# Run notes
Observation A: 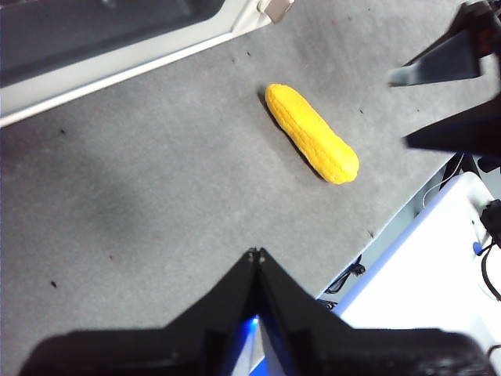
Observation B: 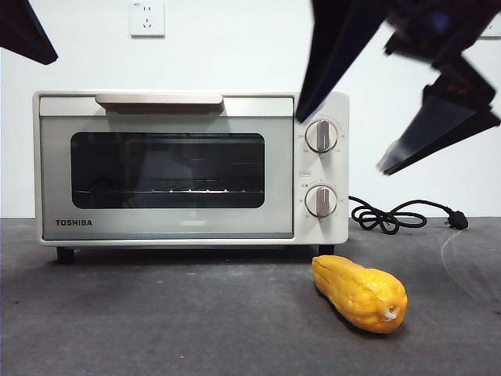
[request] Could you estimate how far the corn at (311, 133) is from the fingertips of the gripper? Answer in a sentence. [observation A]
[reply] That's about 273 millimetres.
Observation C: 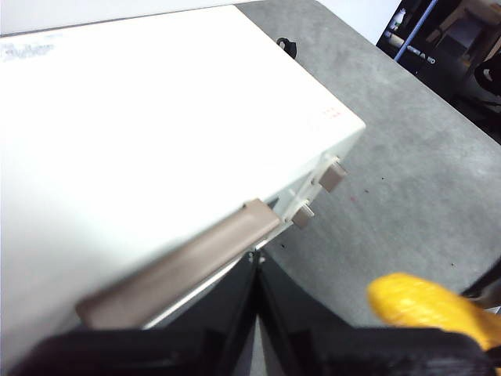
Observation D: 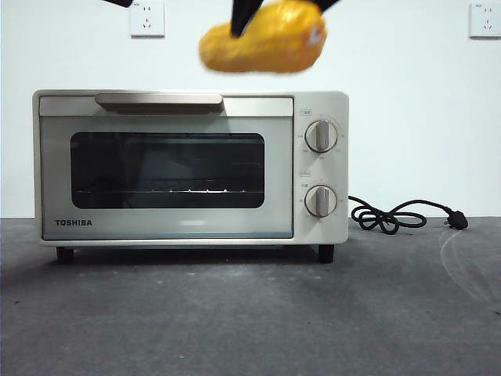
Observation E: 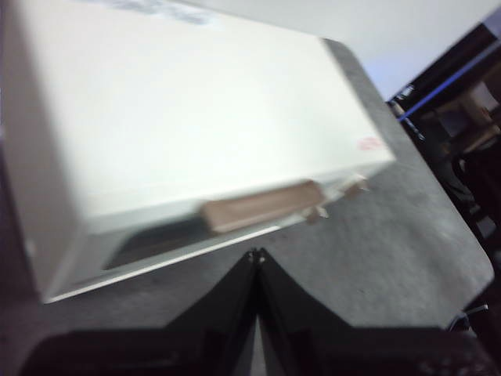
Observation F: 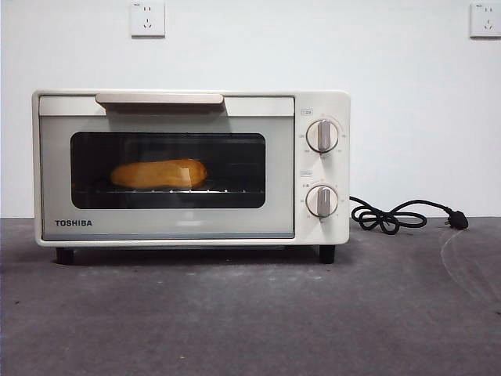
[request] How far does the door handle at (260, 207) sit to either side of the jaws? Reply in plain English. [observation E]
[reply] 3 millimetres to the right to line up with the door handle at (260, 207).
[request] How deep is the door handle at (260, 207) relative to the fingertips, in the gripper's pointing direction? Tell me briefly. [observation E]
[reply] Roughly 154 millimetres ahead of the tips.
